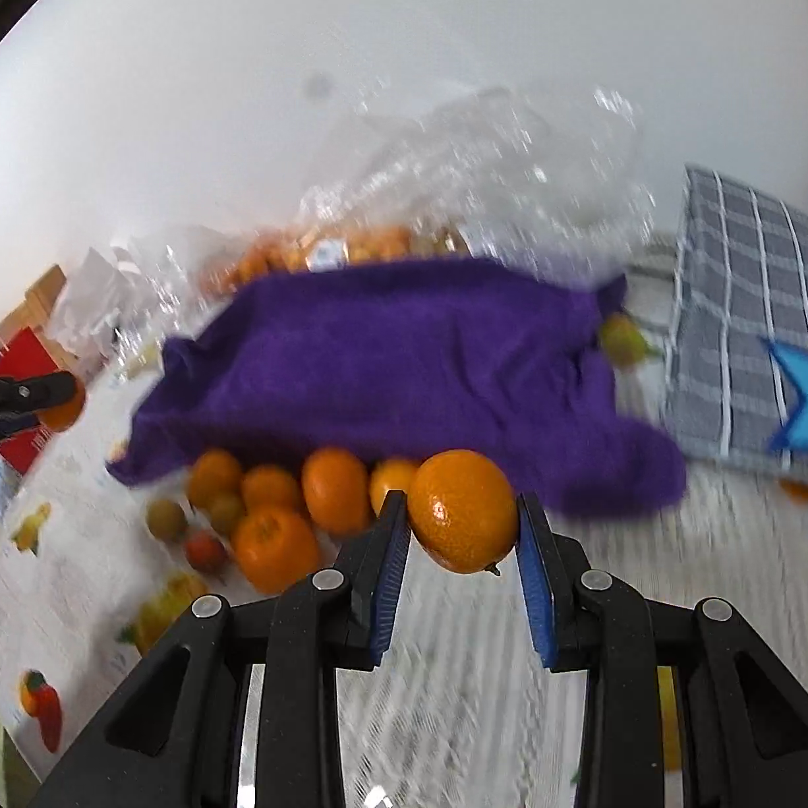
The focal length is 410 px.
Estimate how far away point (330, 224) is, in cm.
43.7
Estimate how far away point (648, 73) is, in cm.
30.6
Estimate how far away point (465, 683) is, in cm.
13.5
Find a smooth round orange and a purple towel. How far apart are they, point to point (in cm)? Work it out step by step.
Smooth round orange: at (459, 499), depth ≈ 10.5 cm
Purple towel: at (419, 360), depth ≈ 28.6 cm
Offset in the image plane ≈ 6.2 cm
Depth offset = 28.6 − 10.5 = 18.1 cm
Distance = √(offset in the image plane² + depth offset²) = √(6.2² + 18.1²) = 19.1 cm
